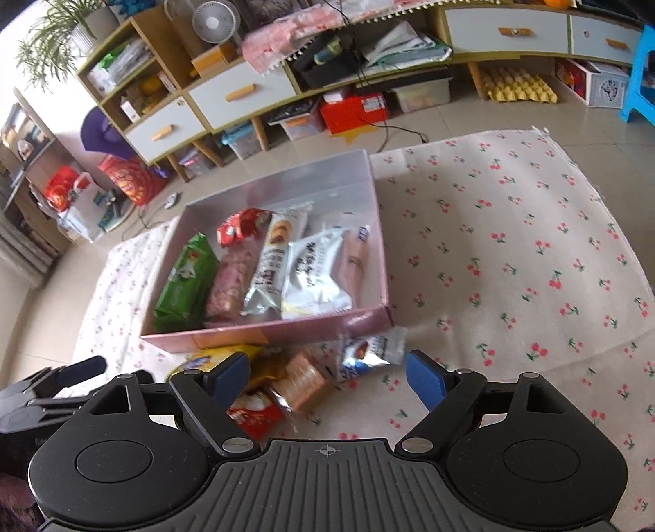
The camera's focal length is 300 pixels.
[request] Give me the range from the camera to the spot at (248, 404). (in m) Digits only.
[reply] 0.226
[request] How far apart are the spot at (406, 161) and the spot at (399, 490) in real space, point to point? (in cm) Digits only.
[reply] 35.8
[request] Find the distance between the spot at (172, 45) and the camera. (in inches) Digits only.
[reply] 30.3
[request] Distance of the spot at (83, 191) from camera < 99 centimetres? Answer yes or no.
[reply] No.
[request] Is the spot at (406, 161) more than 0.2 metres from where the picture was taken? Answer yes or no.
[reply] Yes.
